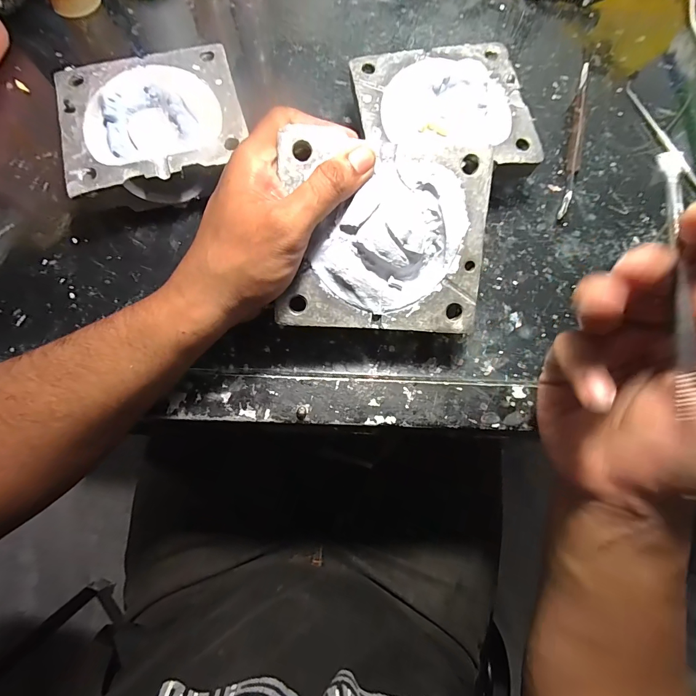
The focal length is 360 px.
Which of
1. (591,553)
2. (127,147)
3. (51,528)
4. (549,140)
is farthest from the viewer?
(51,528)

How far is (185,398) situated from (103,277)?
0.114 meters

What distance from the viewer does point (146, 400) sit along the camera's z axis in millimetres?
222

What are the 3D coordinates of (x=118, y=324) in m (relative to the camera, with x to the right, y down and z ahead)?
(-0.125, -0.013, 0.197)

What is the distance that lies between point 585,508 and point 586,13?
481mm

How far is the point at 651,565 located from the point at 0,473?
0.342m

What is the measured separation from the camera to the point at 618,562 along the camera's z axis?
19.2 centimetres

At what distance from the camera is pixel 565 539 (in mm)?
211

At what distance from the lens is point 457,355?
0.869 ft

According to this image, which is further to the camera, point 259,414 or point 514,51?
point 514,51

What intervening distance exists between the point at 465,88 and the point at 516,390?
0.236 m

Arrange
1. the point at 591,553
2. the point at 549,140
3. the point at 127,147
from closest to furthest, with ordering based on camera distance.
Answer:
the point at 591,553 → the point at 127,147 → the point at 549,140

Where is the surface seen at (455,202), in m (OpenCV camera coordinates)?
(0.064, -0.087, 0.215)

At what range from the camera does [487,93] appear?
0.918 feet

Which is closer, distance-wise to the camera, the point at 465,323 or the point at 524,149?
the point at 465,323

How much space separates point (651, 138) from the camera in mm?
332

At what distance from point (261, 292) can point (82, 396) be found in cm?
11.0

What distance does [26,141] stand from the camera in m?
0.323

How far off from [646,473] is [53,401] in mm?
293

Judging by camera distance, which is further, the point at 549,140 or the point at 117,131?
the point at 549,140

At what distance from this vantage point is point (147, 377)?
20.5 centimetres

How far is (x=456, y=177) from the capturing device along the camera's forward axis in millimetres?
215

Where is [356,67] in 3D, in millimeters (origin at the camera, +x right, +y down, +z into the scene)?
(7, -219, 280)
